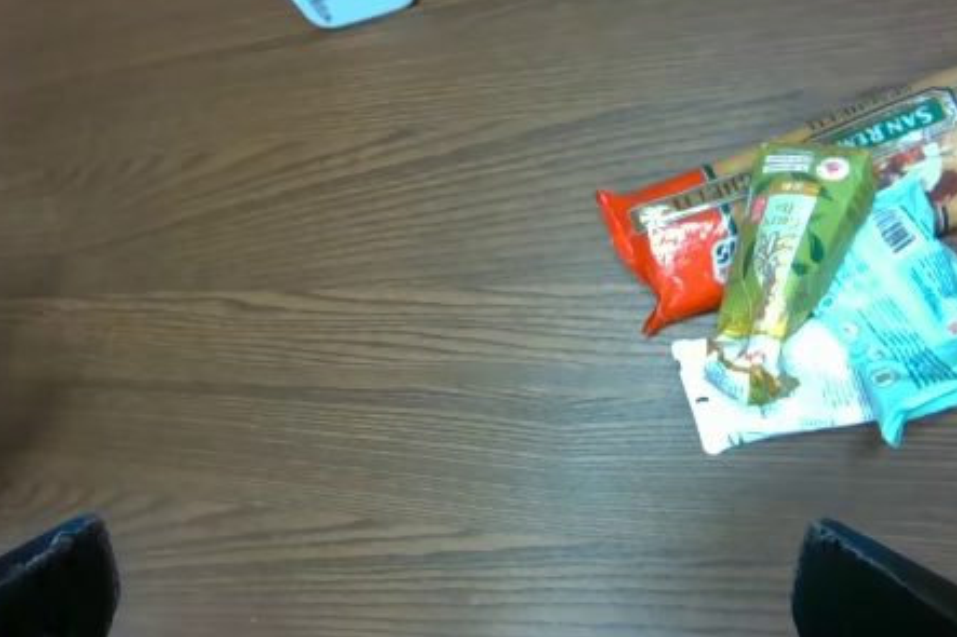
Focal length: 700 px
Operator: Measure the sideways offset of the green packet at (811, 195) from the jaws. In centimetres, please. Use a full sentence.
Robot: To line the gripper up with the green packet at (811, 195), it needs to move 17.4 centimetres to the right.
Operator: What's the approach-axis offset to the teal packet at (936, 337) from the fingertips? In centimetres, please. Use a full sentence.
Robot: The remaining forward travel before the fingers are even with the teal packet at (936, 337) is 22.6 centimetres.
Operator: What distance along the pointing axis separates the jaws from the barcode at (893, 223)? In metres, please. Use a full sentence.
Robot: The along-axis distance from the fingertips to the barcode at (893, 223) works out to 0.270 metres.
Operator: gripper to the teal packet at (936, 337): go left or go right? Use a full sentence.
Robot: To grasp the teal packet at (936, 337), the jaws have to slide right.
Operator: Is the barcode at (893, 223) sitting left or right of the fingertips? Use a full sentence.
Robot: To center on the barcode at (893, 223), the arm must translate right.
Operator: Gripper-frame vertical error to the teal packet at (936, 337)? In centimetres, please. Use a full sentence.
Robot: The up/down move of the end effector in its own frame that lines it up with the teal packet at (936, 337) is 8.4 centimetres down.
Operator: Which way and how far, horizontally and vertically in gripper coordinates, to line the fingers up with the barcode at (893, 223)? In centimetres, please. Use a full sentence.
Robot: In the gripper frame, pointing the fingers straight at the barcode at (893, 223) calls for a shift of 22.4 centimetres to the right and 4.1 centimetres down.
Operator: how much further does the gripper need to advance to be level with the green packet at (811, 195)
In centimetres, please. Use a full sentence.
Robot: The along-axis distance from the fingertips to the green packet at (811, 195) works out to 26.1 centimetres.
